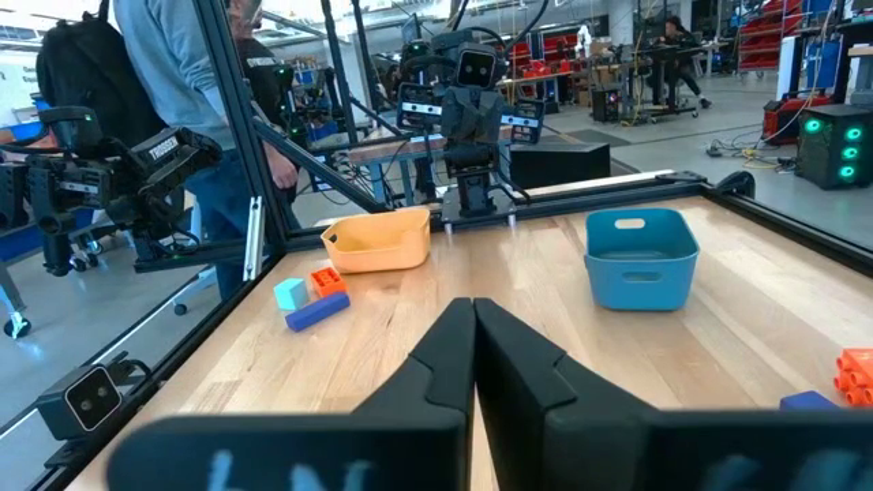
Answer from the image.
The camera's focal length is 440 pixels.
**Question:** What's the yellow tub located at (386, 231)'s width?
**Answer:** about 14.9 centimetres

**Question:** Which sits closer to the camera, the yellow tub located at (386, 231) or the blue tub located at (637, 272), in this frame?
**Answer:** the blue tub

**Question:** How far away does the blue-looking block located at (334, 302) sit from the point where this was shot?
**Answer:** about 53.5 centimetres

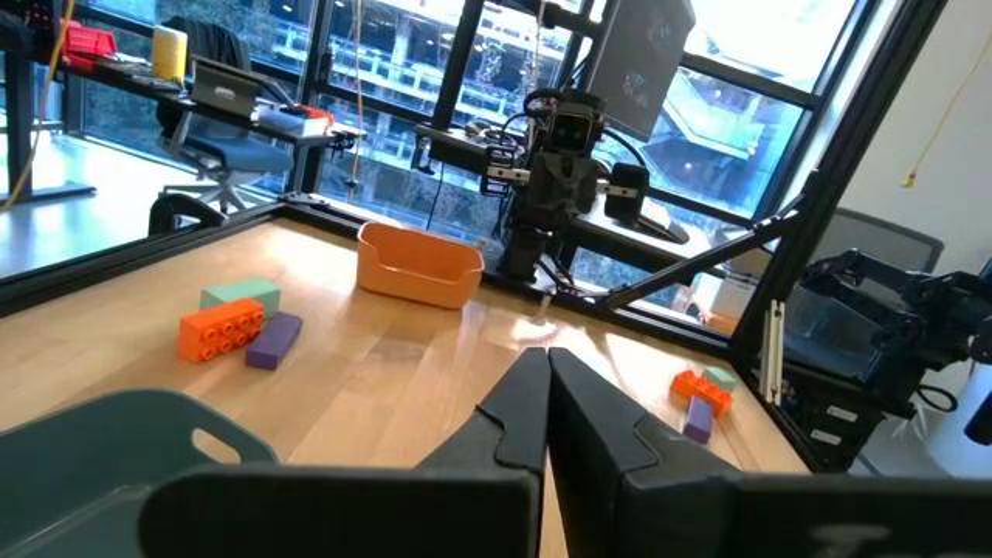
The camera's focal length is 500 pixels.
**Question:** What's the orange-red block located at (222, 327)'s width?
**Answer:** about 3.8 centimetres

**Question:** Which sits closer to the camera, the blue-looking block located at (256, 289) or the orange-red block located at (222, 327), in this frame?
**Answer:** the orange-red block

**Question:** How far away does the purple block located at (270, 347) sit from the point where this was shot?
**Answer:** about 41.3 centimetres

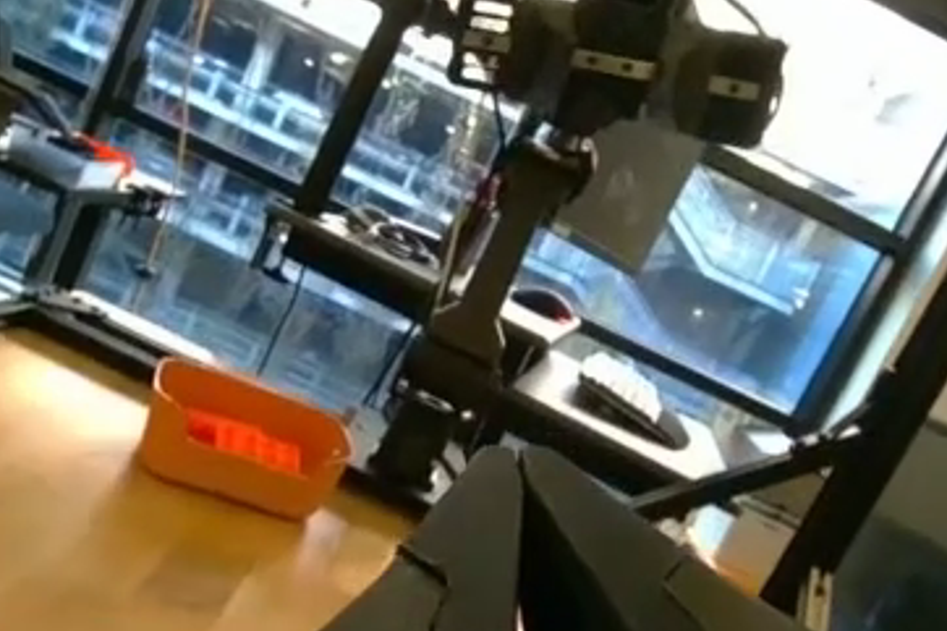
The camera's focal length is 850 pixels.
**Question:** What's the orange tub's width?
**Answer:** about 14.2 centimetres

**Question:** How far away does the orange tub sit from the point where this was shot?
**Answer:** about 60.2 centimetres

